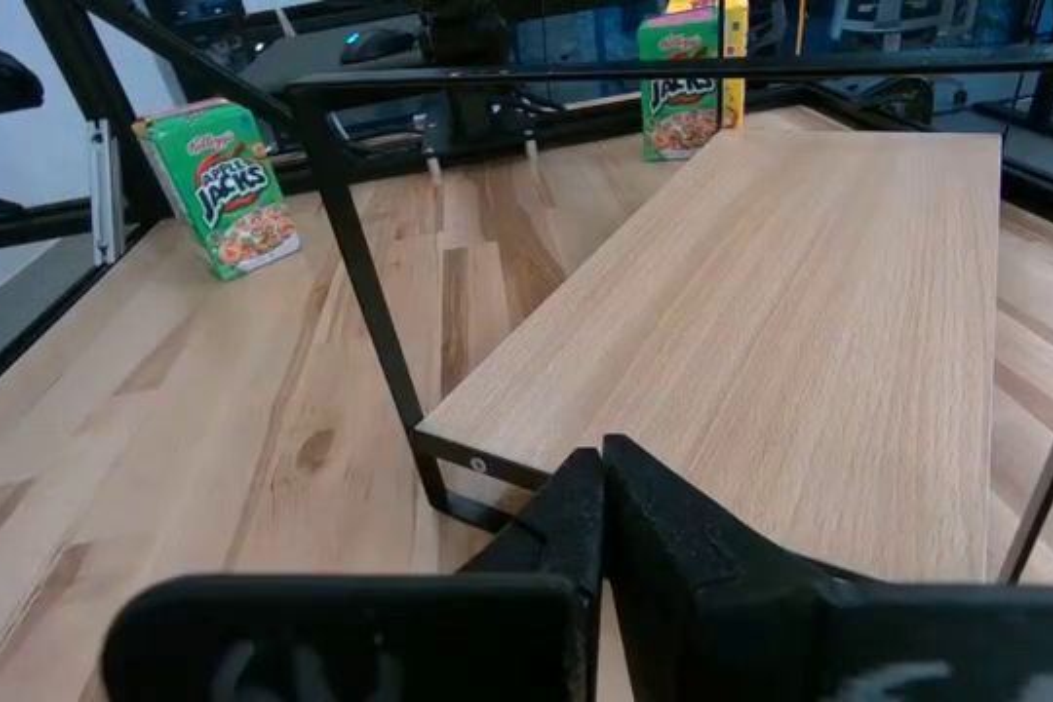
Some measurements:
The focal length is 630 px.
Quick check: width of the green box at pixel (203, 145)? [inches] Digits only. 3.3
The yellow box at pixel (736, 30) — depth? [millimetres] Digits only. 513
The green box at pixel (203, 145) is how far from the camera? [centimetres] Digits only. 48.5
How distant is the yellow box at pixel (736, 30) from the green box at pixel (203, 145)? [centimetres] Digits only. 43.3
